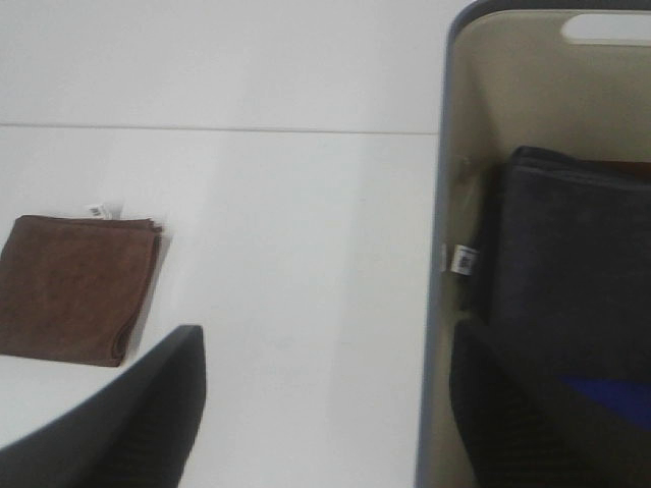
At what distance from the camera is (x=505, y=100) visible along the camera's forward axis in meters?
0.433

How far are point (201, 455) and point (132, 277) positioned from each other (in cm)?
18.3

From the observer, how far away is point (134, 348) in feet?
1.638

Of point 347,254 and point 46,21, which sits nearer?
point 347,254

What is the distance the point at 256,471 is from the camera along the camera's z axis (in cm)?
43.7

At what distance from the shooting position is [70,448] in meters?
0.070

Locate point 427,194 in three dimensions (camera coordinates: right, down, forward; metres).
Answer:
(0.106, -0.052, 0.529)

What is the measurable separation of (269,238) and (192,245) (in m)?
0.083

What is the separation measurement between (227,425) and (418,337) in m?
0.186

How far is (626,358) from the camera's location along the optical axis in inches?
15.76

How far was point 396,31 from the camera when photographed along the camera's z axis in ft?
2.087

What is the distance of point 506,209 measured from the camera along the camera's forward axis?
0.449 metres

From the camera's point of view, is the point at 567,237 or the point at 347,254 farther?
the point at 347,254

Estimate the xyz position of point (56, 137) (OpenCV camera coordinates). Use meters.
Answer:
(-0.331, -0.132, 0.630)

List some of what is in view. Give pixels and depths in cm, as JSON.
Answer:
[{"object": "dark grey folded cloth", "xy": [570, 256], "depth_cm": 43.0}]

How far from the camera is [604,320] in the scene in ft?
1.347

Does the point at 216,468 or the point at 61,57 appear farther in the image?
the point at 61,57

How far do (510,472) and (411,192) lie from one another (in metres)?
0.454
